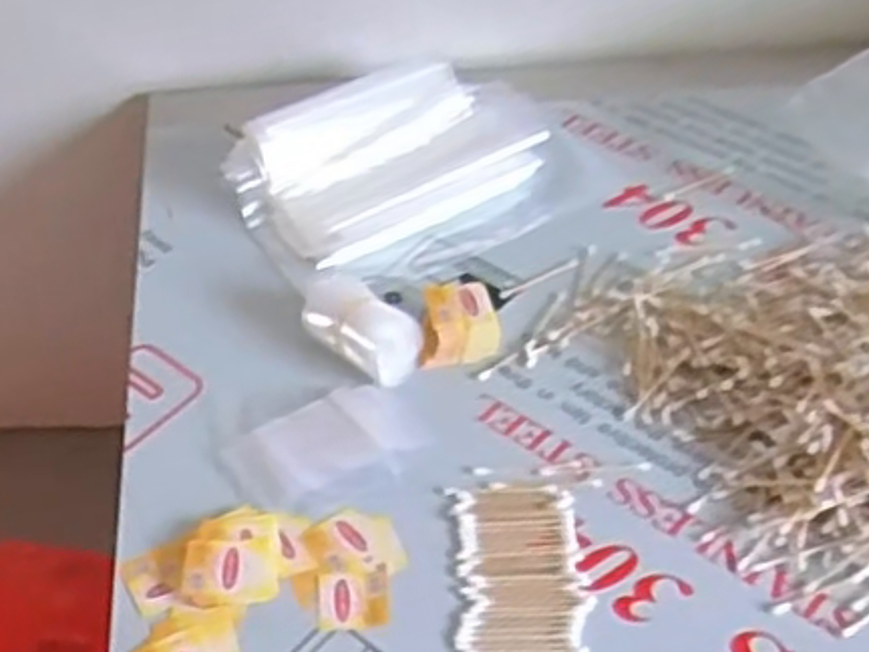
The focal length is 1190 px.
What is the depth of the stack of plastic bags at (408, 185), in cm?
95.2
